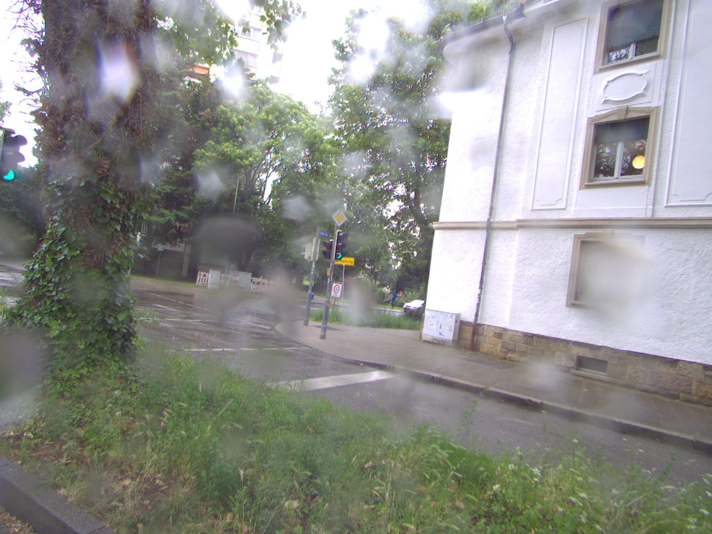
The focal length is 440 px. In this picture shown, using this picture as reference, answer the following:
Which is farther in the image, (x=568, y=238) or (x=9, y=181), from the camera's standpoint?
(x=568, y=238)

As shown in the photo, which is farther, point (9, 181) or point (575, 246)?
point (575, 246)

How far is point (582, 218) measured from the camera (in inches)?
462

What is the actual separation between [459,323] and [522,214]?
365 cm

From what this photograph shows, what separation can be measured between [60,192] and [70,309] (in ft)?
106

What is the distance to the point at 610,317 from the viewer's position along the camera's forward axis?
11.1 m

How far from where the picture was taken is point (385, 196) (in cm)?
2176

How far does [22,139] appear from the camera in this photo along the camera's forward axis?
21.9ft

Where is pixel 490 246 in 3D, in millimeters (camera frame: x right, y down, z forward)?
(4113, -584, 13794)

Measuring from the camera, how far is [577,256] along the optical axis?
11778mm

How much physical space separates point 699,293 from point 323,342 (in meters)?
8.82

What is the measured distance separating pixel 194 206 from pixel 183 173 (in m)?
5.53

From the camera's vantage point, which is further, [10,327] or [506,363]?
[506,363]

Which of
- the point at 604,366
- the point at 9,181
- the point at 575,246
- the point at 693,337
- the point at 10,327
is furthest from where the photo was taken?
the point at 575,246

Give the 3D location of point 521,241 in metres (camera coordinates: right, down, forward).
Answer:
(4.69, -0.69, 12.81)

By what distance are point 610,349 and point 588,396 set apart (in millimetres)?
2614

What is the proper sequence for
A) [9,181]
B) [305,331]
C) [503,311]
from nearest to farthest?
1. [9,181]
2. [503,311]
3. [305,331]

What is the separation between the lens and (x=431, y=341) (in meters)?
14.3

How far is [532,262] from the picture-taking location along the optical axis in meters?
12.6

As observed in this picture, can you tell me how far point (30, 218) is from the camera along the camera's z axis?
36.3m

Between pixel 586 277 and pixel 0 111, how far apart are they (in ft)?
43.1

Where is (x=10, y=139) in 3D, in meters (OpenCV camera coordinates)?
(-5.46, -1.93, 6.66)

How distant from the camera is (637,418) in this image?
7650mm
